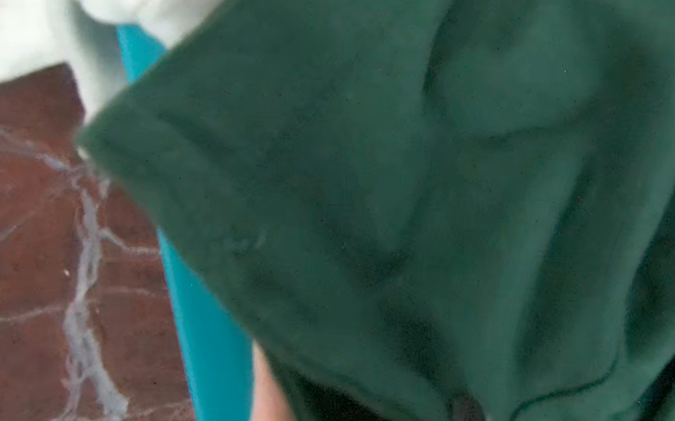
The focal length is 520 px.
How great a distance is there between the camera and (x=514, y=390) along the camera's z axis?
10.6 centimetres

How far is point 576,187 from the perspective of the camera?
105 mm

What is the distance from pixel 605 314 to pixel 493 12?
0.068 meters

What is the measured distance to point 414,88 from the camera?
0.107m

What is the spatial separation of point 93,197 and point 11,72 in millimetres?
60

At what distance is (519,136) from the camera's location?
0.359 feet

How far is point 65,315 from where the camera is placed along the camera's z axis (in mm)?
205

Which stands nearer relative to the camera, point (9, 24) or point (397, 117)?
point (397, 117)

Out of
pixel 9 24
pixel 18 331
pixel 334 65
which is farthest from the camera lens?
pixel 18 331

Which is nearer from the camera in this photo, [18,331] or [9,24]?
[9,24]

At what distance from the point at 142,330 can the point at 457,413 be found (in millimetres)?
149

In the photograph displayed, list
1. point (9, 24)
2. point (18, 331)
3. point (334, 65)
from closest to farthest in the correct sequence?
point (334, 65)
point (9, 24)
point (18, 331)

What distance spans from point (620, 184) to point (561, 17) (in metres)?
0.038

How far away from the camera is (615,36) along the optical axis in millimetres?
102

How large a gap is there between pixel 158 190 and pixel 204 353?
0.128 feet

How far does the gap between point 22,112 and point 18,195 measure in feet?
0.087

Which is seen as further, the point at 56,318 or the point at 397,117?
the point at 56,318

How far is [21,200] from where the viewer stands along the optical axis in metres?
0.201

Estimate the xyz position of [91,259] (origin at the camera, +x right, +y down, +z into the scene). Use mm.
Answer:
(-83, 14, 205)

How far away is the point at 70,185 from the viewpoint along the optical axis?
20.3 cm

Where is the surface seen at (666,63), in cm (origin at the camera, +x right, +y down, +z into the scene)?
(6.9, -2.8, 9.5)

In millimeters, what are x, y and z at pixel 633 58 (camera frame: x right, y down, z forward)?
(64, -30, 100)

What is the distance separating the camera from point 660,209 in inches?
3.80
